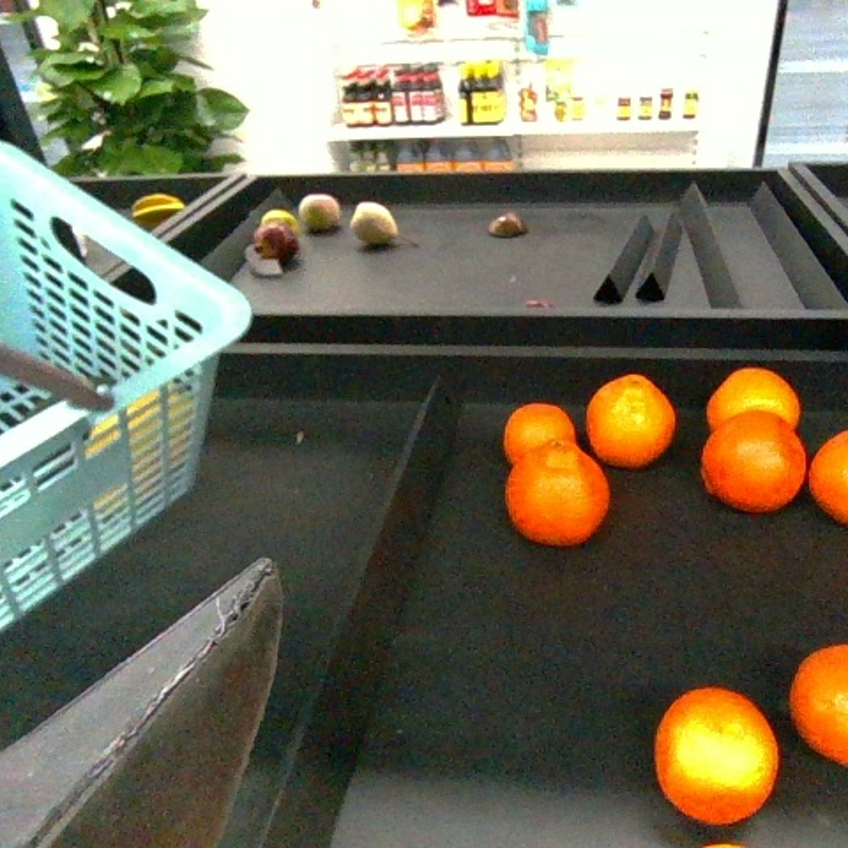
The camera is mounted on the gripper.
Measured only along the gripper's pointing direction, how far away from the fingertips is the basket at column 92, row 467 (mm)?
256 millimetres
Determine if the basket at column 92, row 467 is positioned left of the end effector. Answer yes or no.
yes
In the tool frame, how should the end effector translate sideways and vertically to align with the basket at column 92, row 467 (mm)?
246 millimetres left, then 145 millimetres down
